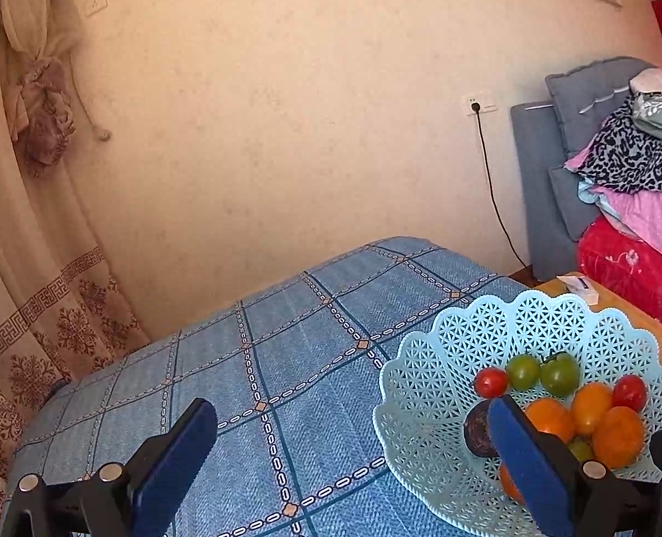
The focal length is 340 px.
**i need the depth for the point at (516, 169)
Give it in centimeters. Answer in a sentence.**
The distance between the camera and the point at (516, 169) comes out to 134.0 cm.

**Which object has the greater depth, the point at (136, 399) or the point at (537, 259)? Use a full sentence.**
For the point at (136, 399) versus the point at (537, 259), the deeper object is the point at (537, 259).

**When you look at this picture and think about how far things are from the camera, which would you say is nearer, the point at (243, 140) or the point at (233, 340)? Use a full sentence.**
Comparing the point at (243, 140) with the point at (233, 340), the nearer to the camera is the point at (233, 340).

**depth of the point at (220, 494)
Give it in centimeters. Use a full sentence.**
The point at (220, 494) appears at a camera distance of 23.5 cm.

**Checking: how far is the point at (335, 190) from my camera right now? Give it in centimeters. Use a full sentence.**
In this image, the depth of the point at (335, 190) is roughly 118.1 cm.

**How far does the point at (243, 140) sit from the point at (516, 169)? Give it in centimeters. Use a full sentence.**
Measured in 3D, the distance from the point at (516, 169) to the point at (243, 140) is 116.6 cm.

